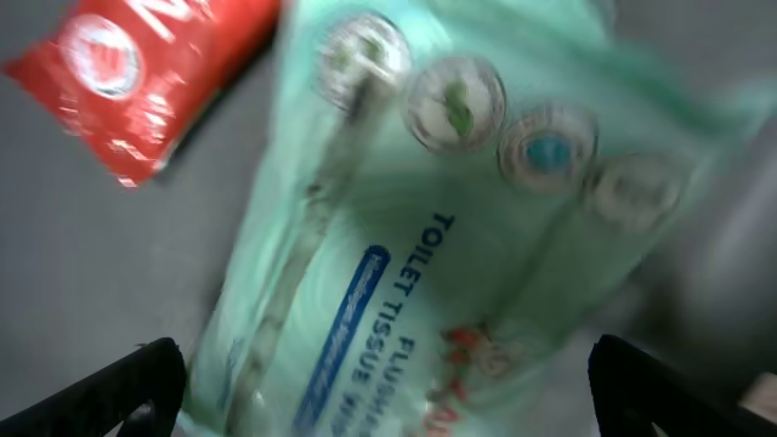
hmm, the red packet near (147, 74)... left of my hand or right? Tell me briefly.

Left, that's it.

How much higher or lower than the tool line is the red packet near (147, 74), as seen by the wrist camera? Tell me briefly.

Approximately 0.06 m up.

